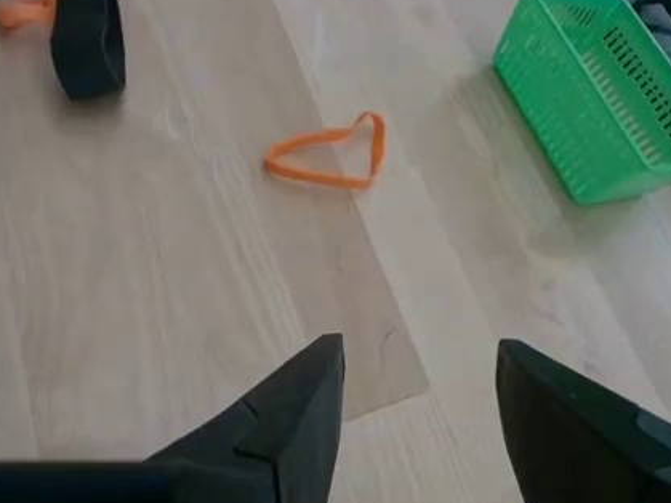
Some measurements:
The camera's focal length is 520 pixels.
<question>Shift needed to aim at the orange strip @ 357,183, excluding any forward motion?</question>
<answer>Go 0.020 m left and 0.005 m up.</answer>
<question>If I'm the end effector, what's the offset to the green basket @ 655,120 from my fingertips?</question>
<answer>Shift 0.189 m right, 0.024 m up and 0.287 m forward.</answer>
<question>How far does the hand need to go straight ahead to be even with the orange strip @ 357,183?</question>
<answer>The orange strip @ 357,183 is 0.156 m ahead.</answer>
